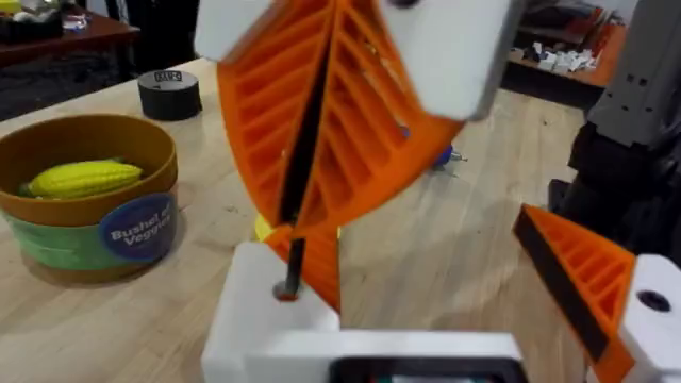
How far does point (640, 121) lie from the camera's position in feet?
1.16

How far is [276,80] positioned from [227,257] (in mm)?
268

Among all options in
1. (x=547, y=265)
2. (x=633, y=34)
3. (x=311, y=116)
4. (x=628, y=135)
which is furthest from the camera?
(x=628, y=135)

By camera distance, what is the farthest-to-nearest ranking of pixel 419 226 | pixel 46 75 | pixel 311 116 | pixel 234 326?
1. pixel 46 75
2. pixel 419 226
3. pixel 311 116
4. pixel 234 326

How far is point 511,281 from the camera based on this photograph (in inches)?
15.61

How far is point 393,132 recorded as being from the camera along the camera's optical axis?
0.398 feet

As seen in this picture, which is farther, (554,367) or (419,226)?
(419,226)

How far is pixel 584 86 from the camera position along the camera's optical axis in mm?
1584

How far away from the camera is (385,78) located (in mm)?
118

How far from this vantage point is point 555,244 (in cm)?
16.9

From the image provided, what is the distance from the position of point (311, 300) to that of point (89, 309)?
28.4 centimetres

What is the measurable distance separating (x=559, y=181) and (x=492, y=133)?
0.17 meters

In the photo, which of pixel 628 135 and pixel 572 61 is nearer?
pixel 628 135

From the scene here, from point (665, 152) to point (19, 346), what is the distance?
573 mm

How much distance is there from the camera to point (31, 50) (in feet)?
3.36

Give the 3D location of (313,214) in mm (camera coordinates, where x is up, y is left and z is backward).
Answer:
(-7, 9, -140)

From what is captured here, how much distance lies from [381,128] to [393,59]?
21 mm

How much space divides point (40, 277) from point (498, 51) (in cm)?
38.9

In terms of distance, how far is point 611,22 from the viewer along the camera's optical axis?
1.58m

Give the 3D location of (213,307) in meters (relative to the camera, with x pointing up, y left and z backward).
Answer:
(-0.095, 0.105, -0.328)

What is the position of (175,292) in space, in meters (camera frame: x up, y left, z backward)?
(-0.084, 0.141, -0.336)

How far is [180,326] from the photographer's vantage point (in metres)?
0.31

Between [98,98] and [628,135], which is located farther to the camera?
[98,98]
